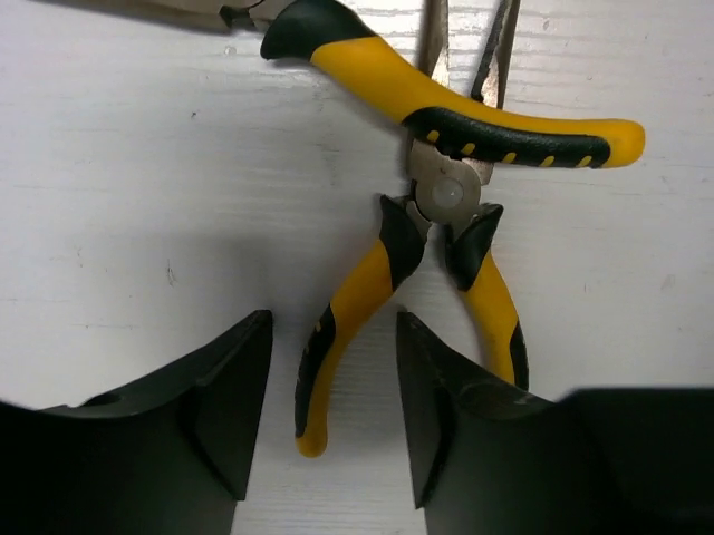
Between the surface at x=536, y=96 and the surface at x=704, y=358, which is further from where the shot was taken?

The surface at x=704, y=358 is further away.

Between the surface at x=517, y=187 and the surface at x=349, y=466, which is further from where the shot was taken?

The surface at x=349, y=466 is further away.

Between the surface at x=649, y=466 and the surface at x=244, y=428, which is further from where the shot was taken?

The surface at x=244, y=428 is further away.

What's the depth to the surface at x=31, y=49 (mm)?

Close to 120 millimetres.

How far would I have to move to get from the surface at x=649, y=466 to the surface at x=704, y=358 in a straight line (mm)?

About 166 millimetres, straight-line.

